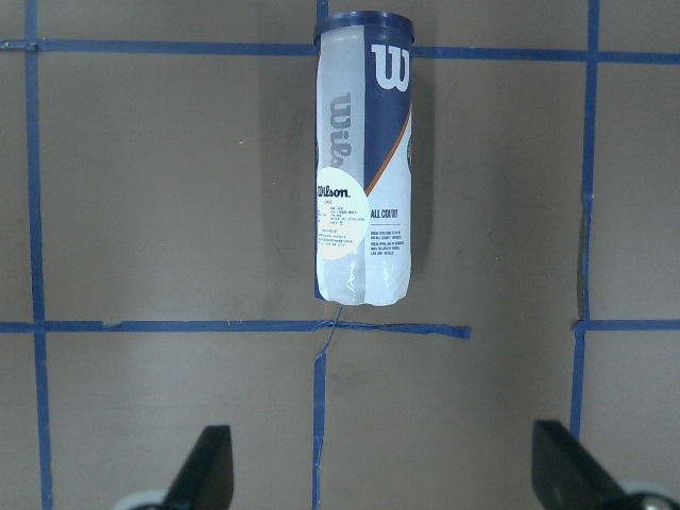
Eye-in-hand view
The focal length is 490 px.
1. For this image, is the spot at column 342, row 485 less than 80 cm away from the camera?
yes
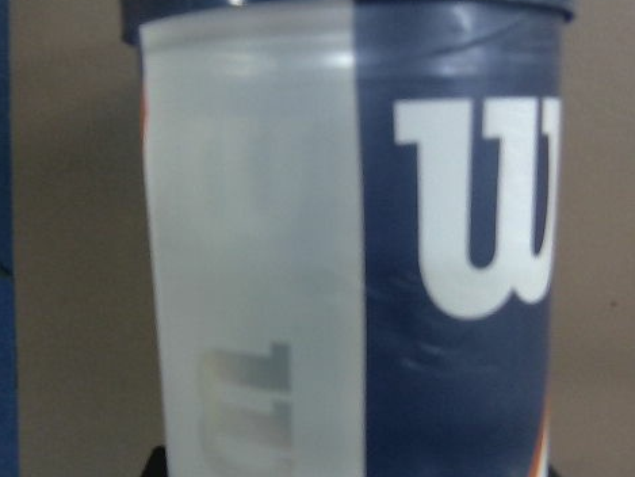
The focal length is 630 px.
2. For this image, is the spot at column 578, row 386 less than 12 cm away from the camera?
no
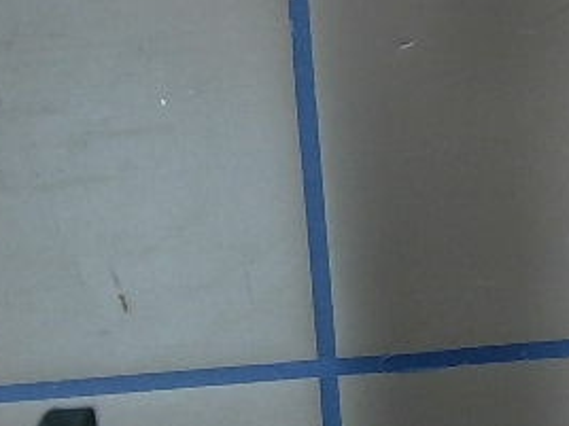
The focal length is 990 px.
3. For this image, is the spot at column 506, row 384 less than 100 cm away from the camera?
yes
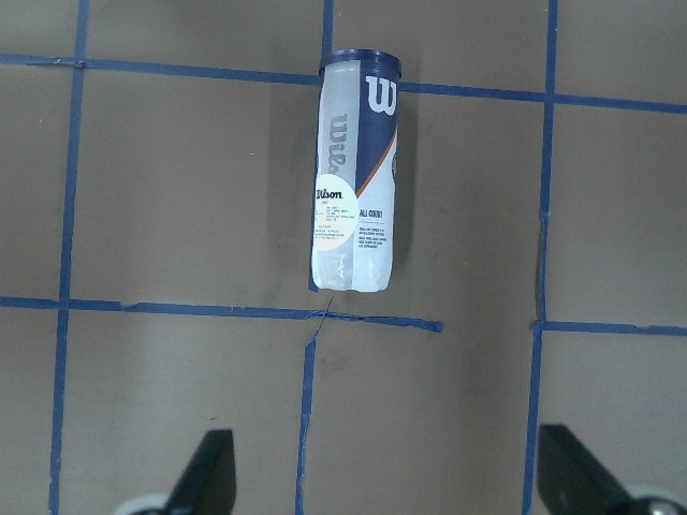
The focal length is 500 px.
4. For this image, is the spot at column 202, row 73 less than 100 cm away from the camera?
yes
